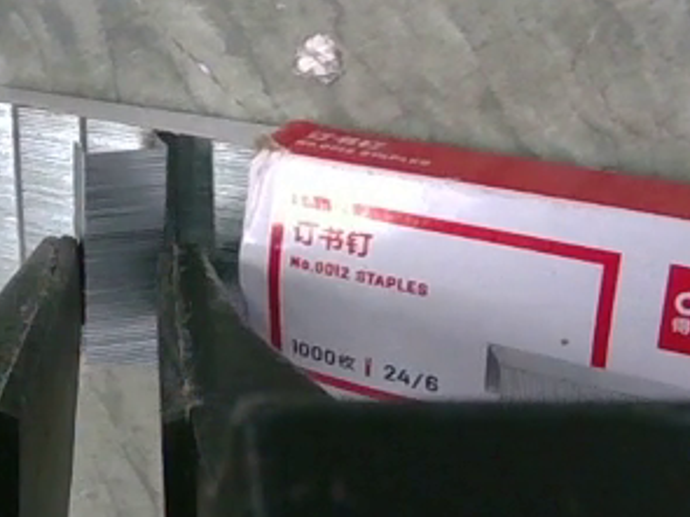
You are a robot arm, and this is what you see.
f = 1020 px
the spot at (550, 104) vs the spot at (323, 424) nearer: spot at (323, 424)
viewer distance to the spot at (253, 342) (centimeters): 10.2
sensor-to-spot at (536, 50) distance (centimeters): 13.5
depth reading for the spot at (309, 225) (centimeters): 13.3
